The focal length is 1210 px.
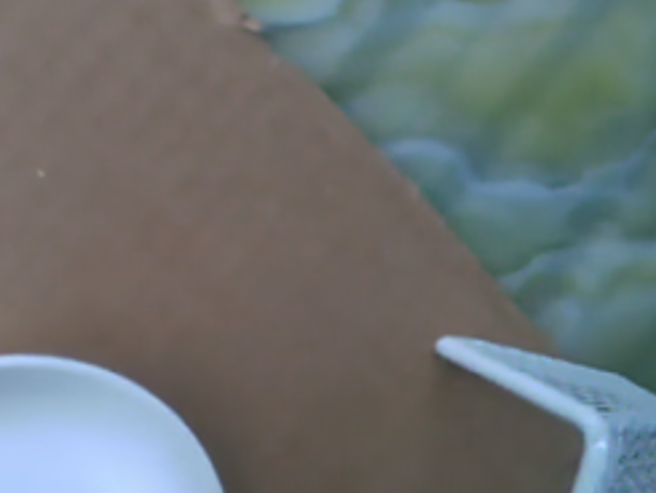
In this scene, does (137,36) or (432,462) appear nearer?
(137,36)

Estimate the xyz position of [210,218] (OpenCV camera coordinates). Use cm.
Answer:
(-2.5, -0.6, 25.7)

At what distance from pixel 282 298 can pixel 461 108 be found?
0.063m

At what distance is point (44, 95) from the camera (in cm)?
23.4

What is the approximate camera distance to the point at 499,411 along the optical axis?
0.306 metres

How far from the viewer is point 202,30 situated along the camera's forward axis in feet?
0.817

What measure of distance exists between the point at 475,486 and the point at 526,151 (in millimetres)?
83

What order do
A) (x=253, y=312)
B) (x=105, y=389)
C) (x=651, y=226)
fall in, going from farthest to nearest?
(x=651, y=226) → (x=253, y=312) → (x=105, y=389)

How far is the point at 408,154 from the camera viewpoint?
28.5 cm

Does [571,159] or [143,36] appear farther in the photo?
[571,159]

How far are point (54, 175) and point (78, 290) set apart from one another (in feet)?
0.082

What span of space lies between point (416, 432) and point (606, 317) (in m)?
0.064

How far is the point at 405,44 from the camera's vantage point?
0.279 m

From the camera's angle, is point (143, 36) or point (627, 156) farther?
point (627, 156)

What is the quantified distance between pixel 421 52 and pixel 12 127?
0.323ft

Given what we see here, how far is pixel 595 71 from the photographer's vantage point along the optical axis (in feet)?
1.002

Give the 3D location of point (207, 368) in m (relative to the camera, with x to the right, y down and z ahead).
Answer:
(-0.026, 0.027, 0.264)

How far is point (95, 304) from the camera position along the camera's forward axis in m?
0.248

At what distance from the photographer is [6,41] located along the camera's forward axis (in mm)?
228

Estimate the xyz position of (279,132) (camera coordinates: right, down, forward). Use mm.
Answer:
(-10, -25, 262)

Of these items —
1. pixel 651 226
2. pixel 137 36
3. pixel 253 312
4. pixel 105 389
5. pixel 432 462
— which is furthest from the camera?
pixel 651 226

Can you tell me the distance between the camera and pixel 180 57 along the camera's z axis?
0.248 meters

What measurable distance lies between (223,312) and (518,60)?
0.094 m
